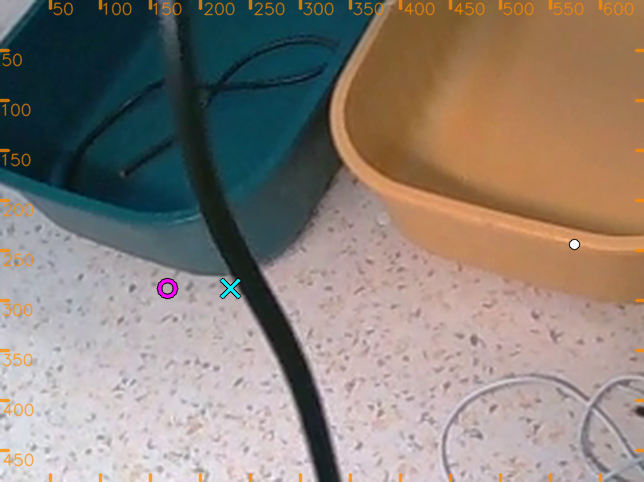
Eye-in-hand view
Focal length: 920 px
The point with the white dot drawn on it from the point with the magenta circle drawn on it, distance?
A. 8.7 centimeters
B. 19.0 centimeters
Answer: B.
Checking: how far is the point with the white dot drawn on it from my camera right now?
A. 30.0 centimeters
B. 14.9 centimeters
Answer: A.
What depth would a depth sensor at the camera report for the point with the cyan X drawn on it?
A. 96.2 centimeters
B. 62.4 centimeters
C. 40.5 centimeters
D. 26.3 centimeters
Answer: C.
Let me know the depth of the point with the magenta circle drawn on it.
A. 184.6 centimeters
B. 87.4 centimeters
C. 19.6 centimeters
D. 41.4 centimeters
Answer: D.
